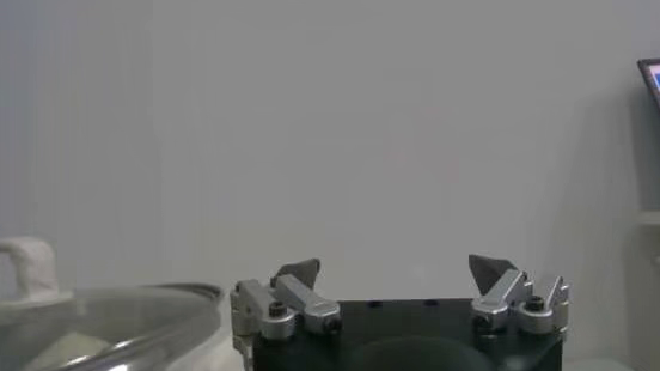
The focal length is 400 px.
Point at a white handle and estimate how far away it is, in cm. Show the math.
Position in the image: (30, 251)
Endpoints: (24, 237), (36, 302)
Size in the image = sqrt((36 - 24)**2 + (302 - 237)**2) = 66 px
Real size ~ 4.2 cm
Distance from the camera = focal length * real size / size in the image = 400 * 4.2 / 66 = 25.5 cm
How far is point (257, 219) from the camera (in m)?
0.612
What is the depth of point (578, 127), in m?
0.675
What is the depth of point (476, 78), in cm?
66.0
